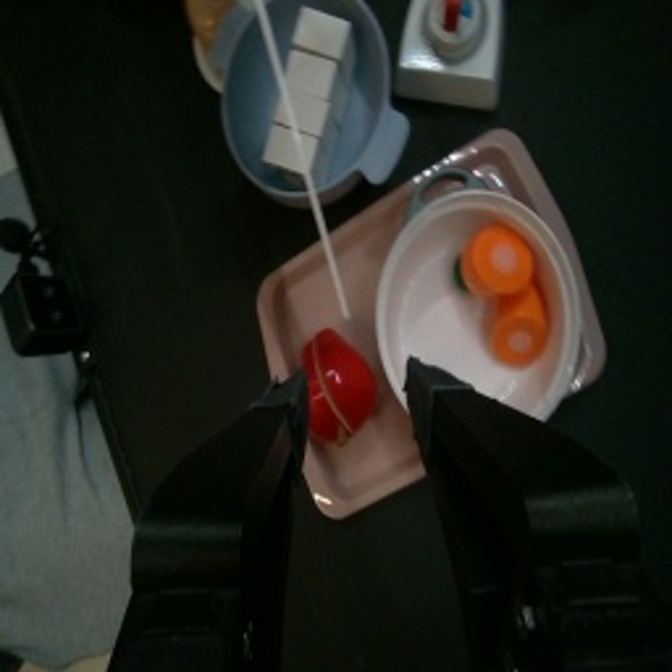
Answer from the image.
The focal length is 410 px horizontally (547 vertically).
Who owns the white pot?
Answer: I can't tell from the photo who owns it.
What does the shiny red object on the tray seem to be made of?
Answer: Probably plastic
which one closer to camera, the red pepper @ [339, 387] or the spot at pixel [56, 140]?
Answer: red pepper @ [339, 387]
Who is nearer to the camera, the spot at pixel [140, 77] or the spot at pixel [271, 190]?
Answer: spot at pixel [271, 190]
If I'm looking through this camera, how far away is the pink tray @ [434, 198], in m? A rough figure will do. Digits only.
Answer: 0.27
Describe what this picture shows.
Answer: A dark gripper reaches over a black surface holding a pink tray with a red toy-like item and a white pot of orange pieces, with a blue pot of white blocks nearby.
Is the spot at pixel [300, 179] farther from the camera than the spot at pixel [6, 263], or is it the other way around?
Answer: spot at pixel [6, 263]
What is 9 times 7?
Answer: 63
